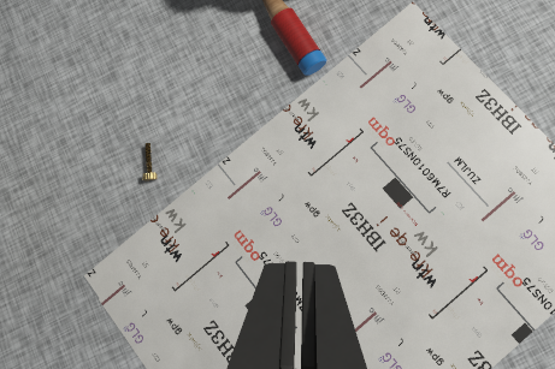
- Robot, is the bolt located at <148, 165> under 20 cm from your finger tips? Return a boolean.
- False
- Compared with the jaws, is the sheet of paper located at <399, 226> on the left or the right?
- Right.
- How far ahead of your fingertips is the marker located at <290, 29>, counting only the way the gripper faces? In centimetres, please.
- 29.0 cm.
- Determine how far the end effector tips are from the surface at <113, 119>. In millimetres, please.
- 327 mm.
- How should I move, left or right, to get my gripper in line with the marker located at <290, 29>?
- Left.
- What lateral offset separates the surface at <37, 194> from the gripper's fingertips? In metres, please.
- Left: 0.188 m.
